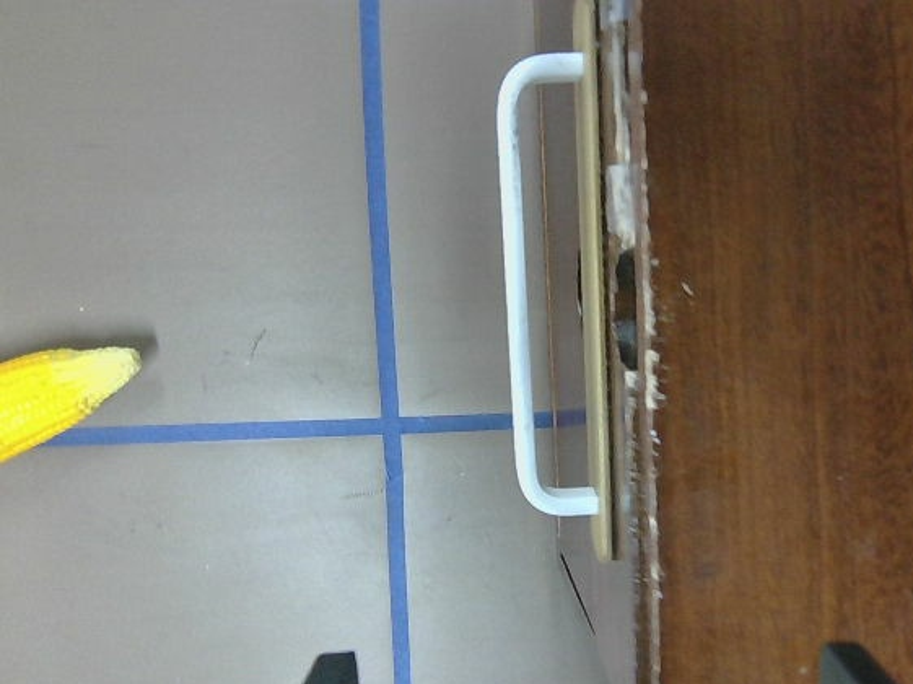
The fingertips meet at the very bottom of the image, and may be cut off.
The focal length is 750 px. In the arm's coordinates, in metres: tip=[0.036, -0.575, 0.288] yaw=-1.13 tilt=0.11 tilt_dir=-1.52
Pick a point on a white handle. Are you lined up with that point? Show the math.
White handle: pixel (544, 69)
Spot straight below the gripper: (525, 493)
Gap right in the picture ≈ 0.009 m
Gap up in the picture ≈ 0.152 m
Picture right, in the arm's axes = (cos(yaw), sin(yaw)) = (cos(-1.13), sin(-1.13)) = (0.427, -0.904)
Picture up, in the arm's axes = (-sin(yaw), cos(yaw)) = (0.904, 0.427)
Move = gap right · picture right + gap up · picture up = 0.009 · (0.427, -0.904) + 0.152 · (0.904, 0.427) = (0.141, 0.057) m
New position = tip + move = (0.036, -0.575) + (0.141, 0.057) = (0.177, -0.518) m
Distance to move = √(0.141² + 0.057²) = 0.152 m
Lined up (within 0.02 m)? 0.152 ≥ 0.02, so no
